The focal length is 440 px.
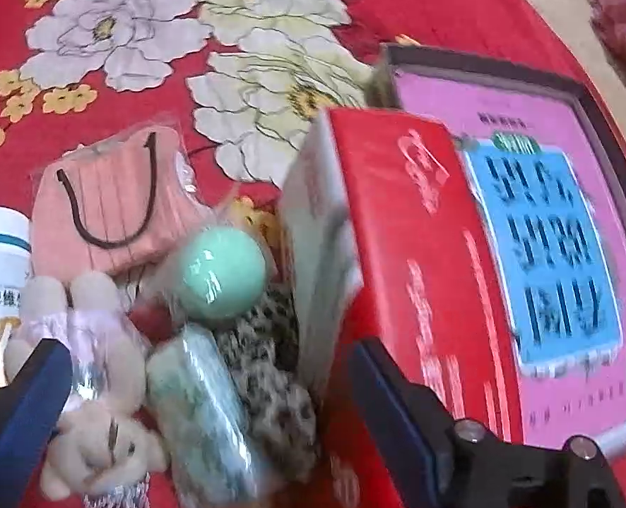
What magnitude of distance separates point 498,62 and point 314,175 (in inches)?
9.84

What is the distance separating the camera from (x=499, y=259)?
26.6 centimetres

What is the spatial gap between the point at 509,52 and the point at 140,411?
444 millimetres

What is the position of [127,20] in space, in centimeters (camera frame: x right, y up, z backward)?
(-14.6, 19.6, -29.8)

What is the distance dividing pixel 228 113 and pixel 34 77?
0.517 ft

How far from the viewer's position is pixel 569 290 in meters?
0.269

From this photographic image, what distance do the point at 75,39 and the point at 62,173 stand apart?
15.2 cm

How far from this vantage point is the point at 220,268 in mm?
171

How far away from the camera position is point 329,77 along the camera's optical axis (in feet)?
1.001

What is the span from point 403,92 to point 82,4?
28.8 cm

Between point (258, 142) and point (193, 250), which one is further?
point (258, 142)

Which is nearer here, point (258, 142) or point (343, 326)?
point (343, 326)

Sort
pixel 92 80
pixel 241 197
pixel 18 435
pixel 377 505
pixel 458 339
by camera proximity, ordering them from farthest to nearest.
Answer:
pixel 92 80 → pixel 241 197 → pixel 458 339 → pixel 377 505 → pixel 18 435

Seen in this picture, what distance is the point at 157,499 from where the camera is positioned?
163 mm

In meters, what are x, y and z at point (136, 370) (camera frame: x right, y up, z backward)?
(-0.072, -0.050, -0.167)

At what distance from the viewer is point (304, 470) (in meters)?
0.146

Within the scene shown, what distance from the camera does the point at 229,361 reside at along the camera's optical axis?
175 millimetres

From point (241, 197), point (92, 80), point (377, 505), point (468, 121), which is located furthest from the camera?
point (468, 121)

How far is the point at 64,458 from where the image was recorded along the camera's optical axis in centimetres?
14.4

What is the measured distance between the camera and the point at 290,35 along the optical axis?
0.320 m

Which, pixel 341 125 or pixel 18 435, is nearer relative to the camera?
pixel 18 435

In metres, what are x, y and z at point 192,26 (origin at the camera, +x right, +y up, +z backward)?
(-0.090, 0.184, -0.305)

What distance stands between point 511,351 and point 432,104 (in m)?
0.213
